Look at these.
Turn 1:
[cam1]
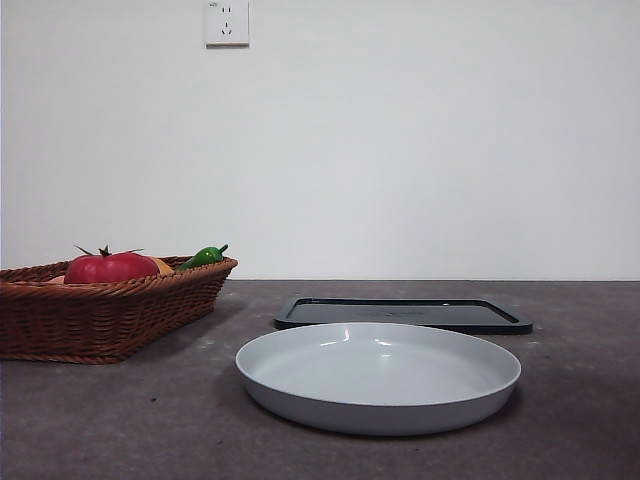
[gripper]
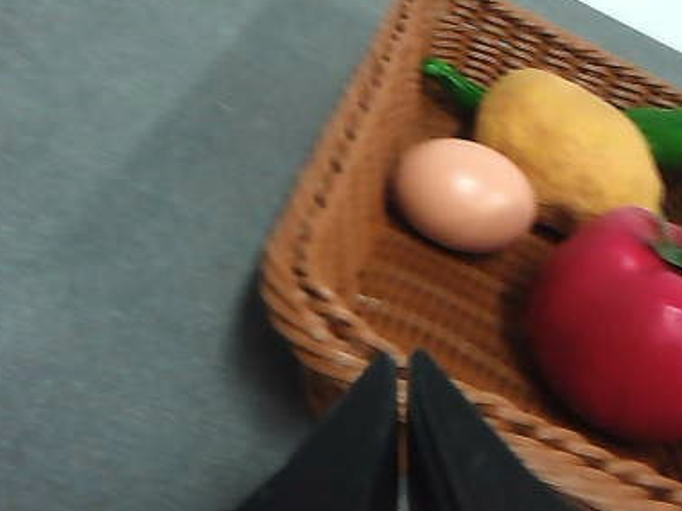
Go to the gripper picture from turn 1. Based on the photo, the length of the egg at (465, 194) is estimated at 61 millimeters.
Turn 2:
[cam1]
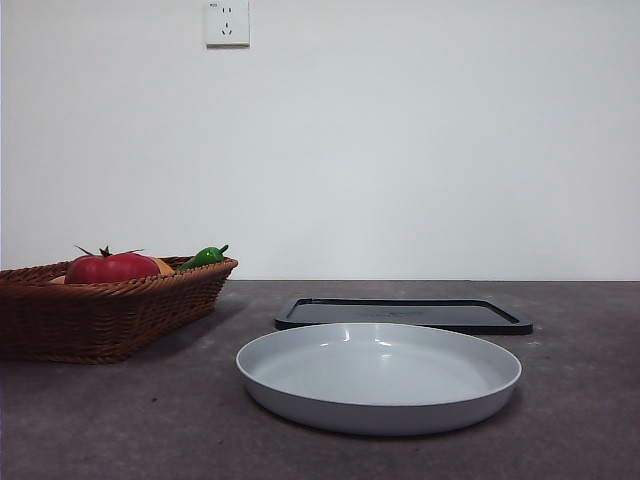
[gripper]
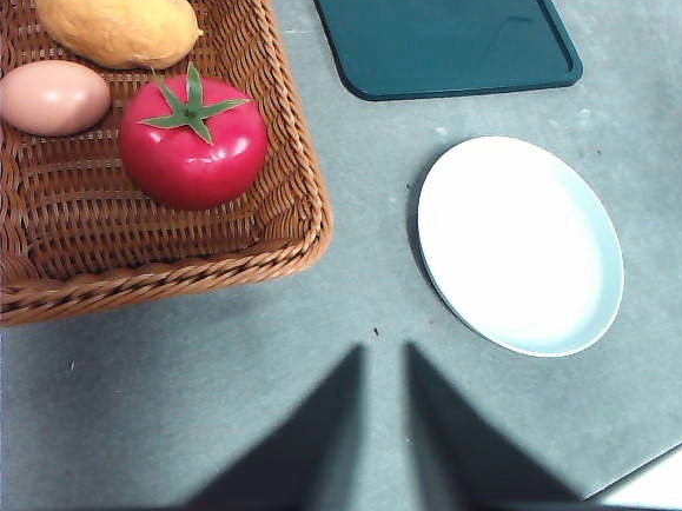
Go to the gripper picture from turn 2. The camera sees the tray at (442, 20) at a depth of 519 millimeters.
